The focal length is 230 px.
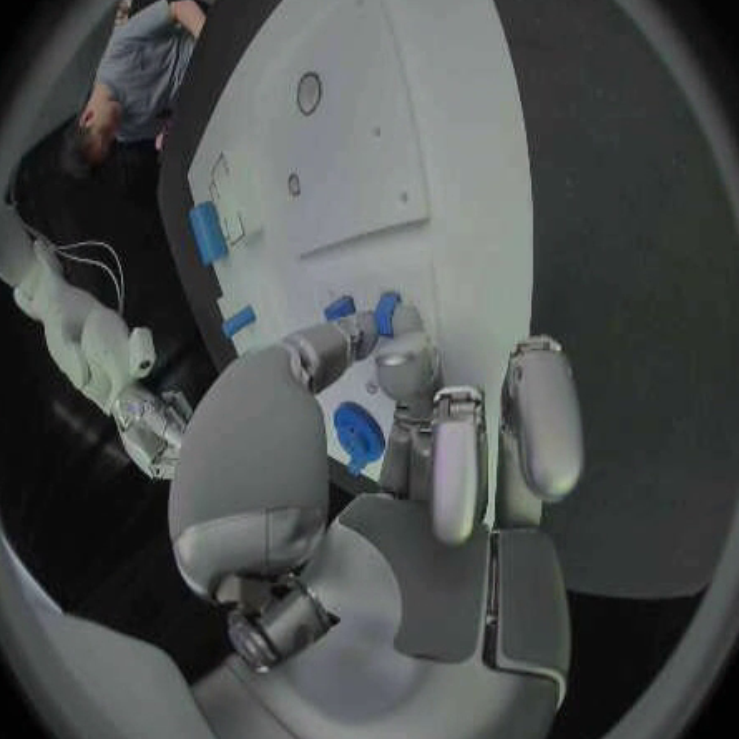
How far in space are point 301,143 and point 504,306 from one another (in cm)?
15.1

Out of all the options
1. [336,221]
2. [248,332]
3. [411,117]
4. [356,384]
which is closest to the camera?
[411,117]

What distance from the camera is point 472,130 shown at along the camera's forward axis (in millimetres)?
75

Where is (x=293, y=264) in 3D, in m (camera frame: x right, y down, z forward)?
(-0.067, -0.073, 0.183)

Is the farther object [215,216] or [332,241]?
[215,216]

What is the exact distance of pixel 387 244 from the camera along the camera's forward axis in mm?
129

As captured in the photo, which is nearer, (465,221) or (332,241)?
(465,221)

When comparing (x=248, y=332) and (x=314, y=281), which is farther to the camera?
(x=248, y=332)

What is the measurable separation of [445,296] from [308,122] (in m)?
0.126

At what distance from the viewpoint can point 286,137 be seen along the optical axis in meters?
0.121

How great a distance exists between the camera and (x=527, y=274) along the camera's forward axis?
0.092 metres

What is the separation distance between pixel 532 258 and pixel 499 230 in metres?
0.020

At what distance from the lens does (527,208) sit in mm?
79

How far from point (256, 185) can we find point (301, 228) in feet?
0.236

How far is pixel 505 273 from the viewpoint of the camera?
0.098 m

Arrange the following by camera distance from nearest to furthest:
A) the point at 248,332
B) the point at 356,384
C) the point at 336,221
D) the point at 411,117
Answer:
the point at 411,117 < the point at 336,221 < the point at 356,384 < the point at 248,332

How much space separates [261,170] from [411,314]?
0.161 m

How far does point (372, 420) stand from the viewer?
219mm

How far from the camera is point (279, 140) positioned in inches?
4.92

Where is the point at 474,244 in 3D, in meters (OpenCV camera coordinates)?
(0.053, -0.051, 0.101)

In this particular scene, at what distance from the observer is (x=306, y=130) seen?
0.365 ft

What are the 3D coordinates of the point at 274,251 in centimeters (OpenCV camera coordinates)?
(-8.9, -8.9, 19.0)

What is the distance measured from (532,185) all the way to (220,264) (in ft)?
1.183
